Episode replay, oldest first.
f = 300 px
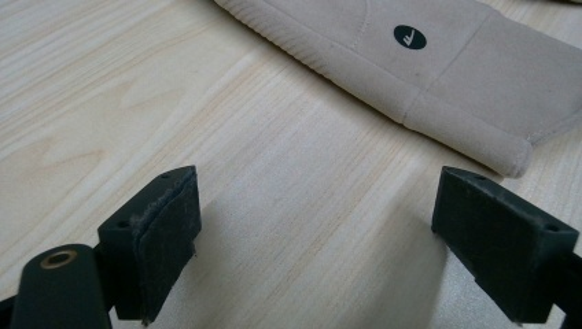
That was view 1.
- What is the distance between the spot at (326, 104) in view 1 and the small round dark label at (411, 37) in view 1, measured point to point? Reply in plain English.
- The spot at (326, 104) in view 1 and the small round dark label at (411, 37) in view 1 are 0.048 meters apart.
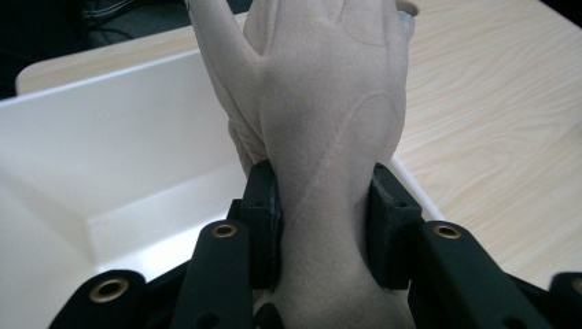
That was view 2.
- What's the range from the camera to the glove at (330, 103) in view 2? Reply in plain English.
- The camera is separated from the glove at (330, 103) in view 2 by 0.089 meters.
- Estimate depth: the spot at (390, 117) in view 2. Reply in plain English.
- Seen from the camera, the spot at (390, 117) in view 2 lies at a depth of 0.102 meters.
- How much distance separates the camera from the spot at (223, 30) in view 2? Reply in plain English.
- Measured from the camera, the spot at (223, 30) in view 2 is 0.097 meters away.
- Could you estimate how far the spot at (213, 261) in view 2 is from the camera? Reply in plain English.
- The range from the camera to the spot at (213, 261) in view 2 is 0.062 meters.
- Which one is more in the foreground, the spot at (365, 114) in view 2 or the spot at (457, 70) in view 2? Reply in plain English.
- Of the spot at (457, 70) in view 2 and the spot at (365, 114) in view 2, the one nearer the lens is the spot at (365, 114) in view 2.
